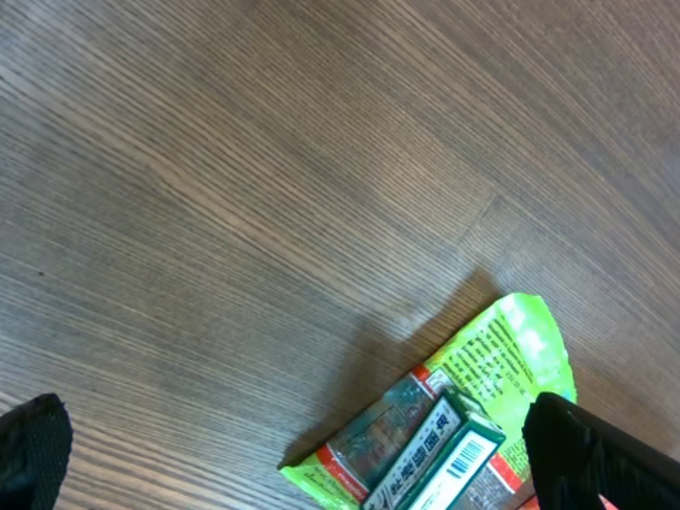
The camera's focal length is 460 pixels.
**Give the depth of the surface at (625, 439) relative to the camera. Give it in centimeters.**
It's 7.7 cm away.

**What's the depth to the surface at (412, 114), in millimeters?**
Roughly 241 mm from the viewpoint.

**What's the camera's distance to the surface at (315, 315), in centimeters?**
25.2 cm from the camera.

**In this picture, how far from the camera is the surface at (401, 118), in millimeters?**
Around 239 mm.

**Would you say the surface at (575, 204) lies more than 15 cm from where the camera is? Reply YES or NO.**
YES

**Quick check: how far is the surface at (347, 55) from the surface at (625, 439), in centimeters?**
Approximately 19.6 cm.

